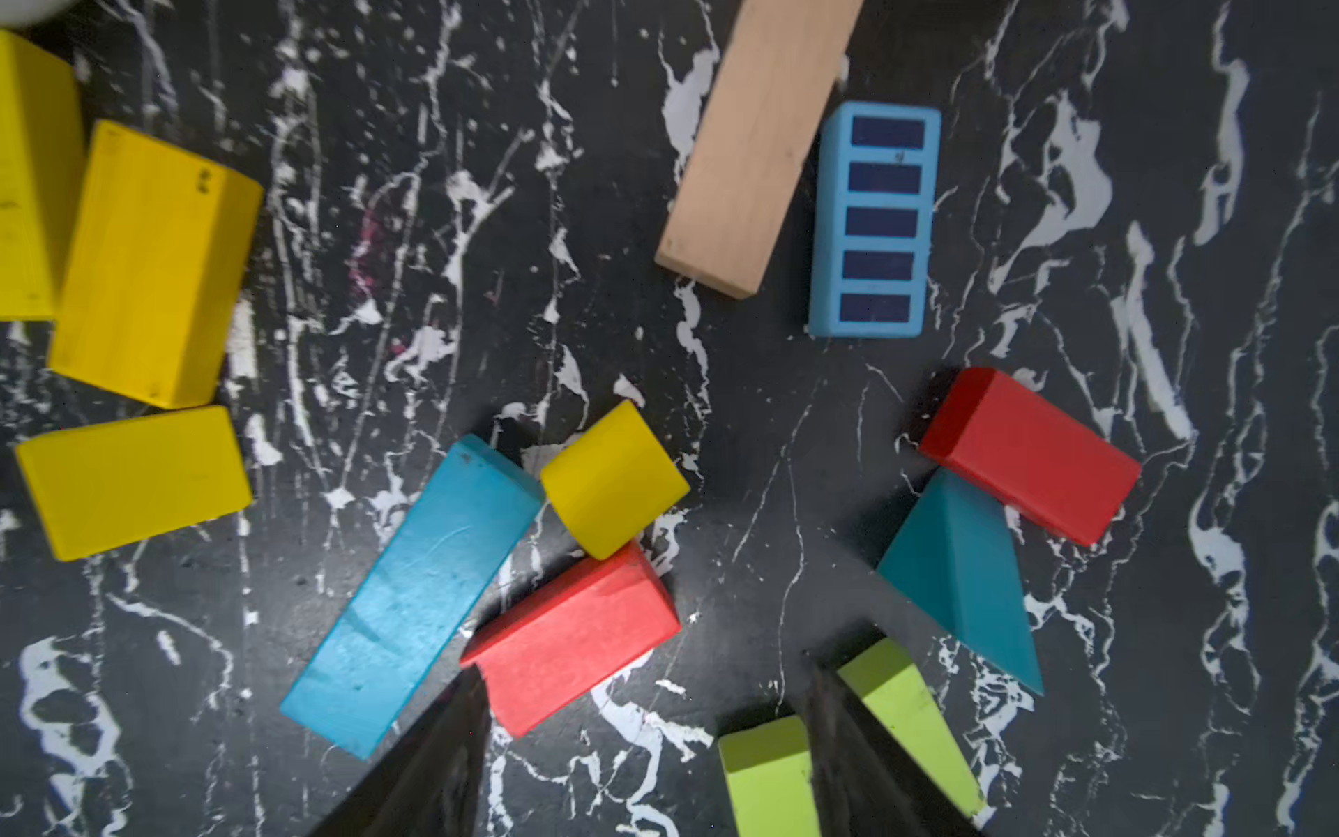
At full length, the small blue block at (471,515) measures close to 9.1cm.
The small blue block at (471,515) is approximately 2.8cm in width.
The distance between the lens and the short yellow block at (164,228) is 11.5cm.
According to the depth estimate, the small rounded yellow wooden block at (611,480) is 12.1cm from the camera.
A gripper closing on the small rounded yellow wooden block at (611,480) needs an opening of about 3.1cm.
